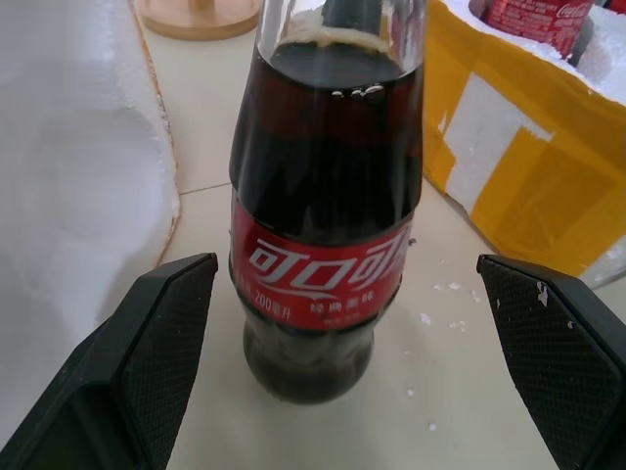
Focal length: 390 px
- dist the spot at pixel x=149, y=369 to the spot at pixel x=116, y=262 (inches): 4.9
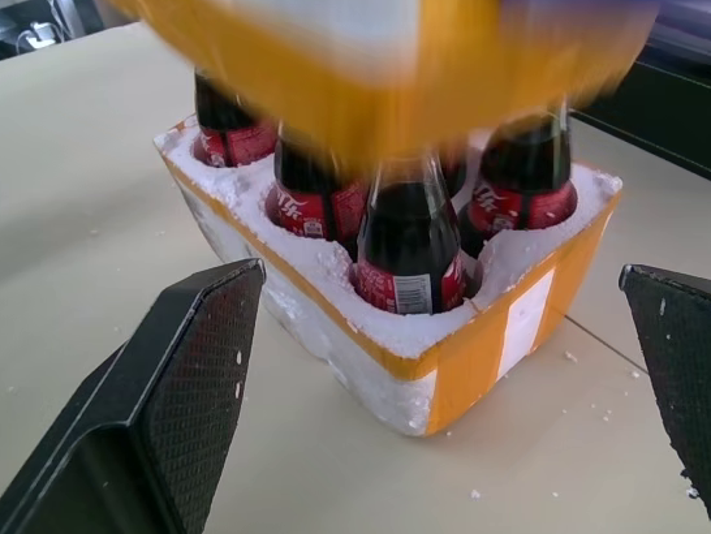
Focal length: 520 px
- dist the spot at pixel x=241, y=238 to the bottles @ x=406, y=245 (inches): 4.8
